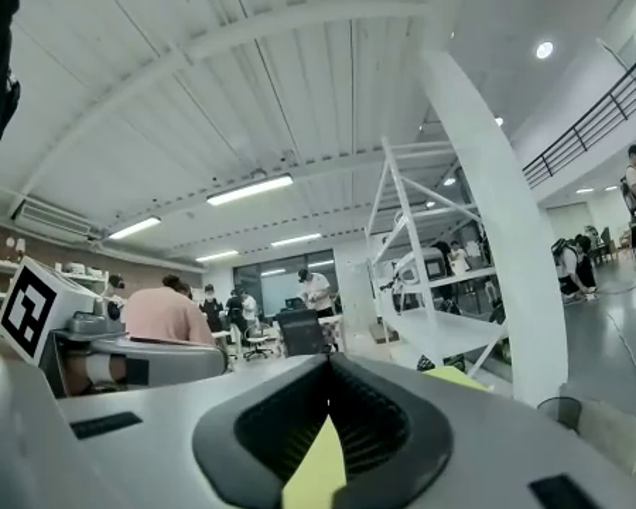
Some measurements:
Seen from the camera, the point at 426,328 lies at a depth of 1.7 m.
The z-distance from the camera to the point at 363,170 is 3.2 m.
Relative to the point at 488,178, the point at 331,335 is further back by 1.7 m.
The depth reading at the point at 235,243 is 5.0 m.
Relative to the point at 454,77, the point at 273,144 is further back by 1.4 m.
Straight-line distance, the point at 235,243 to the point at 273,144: 3.2 m.
